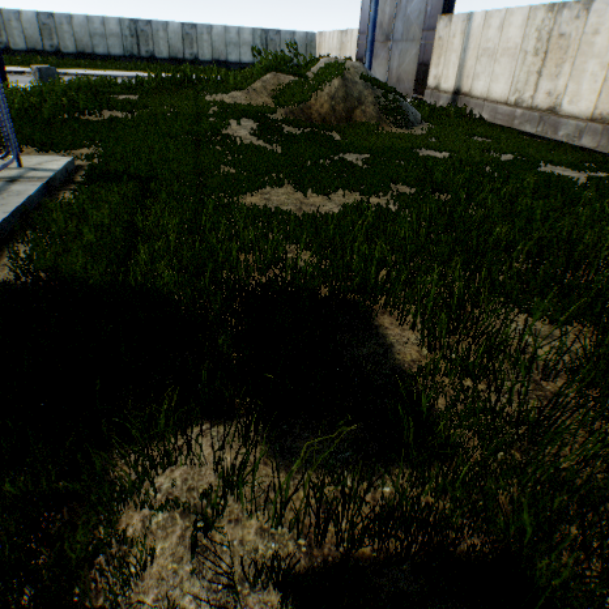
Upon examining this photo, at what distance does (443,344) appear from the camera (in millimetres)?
3220

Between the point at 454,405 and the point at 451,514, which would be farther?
the point at 454,405

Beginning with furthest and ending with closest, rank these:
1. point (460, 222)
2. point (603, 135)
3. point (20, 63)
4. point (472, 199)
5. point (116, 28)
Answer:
point (116, 28) > point (20, 63) > point (603, 135) > point (472, 199) > point (460, 222)

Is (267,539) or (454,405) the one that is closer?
(267,539)

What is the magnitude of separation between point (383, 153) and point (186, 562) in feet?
29.7

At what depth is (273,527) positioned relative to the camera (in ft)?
7.22

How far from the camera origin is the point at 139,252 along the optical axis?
172 inches

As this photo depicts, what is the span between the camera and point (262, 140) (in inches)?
351

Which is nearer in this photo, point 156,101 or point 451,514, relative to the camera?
point 451,514

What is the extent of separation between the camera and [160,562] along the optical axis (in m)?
2.07

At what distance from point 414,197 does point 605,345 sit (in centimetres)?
405

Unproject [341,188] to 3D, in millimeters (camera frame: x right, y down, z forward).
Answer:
(646, -1998, 6993)

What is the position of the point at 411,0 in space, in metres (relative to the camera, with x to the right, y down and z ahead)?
(5.41, -15.41, 19.77)

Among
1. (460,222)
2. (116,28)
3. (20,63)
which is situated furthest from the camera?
(116,28)

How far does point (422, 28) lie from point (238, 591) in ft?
75.7

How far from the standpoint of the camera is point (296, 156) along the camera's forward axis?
795cm

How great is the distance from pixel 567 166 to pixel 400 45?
1623 cm

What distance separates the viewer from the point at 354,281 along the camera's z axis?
407 cm

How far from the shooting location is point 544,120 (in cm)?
1240

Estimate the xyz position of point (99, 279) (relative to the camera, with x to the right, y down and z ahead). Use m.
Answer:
(-1.92, -0.26, 3.99)

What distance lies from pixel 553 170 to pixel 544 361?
26.7 feet

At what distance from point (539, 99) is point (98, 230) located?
13.7 metres

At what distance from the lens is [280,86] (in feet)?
42.1
